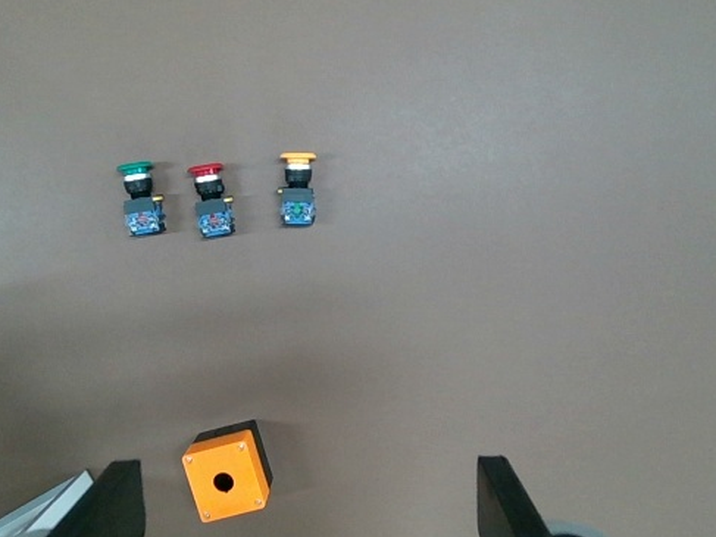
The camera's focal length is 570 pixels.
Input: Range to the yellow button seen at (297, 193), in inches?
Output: Relative to the camera, the yellow button seen at (297, 193) sits at a depth of 23.8 inches.
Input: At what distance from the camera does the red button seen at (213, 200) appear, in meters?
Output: From the lens, the red button seen at (213, 200) is about 0.607 meters away.
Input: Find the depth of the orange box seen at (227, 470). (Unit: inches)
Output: In this image, the depth of the orange box seen at (227, 470) is roughly 23.8 inches.
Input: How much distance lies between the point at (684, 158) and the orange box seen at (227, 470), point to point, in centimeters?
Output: The actual distance between the point at (684, 158) and the orange box seen at (227, 470) is close to 60.3 centimeters.
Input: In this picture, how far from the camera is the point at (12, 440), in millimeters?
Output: The camera sees the point at (12, 440) at a depth of 664 millimeters.
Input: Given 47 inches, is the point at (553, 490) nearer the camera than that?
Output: yes
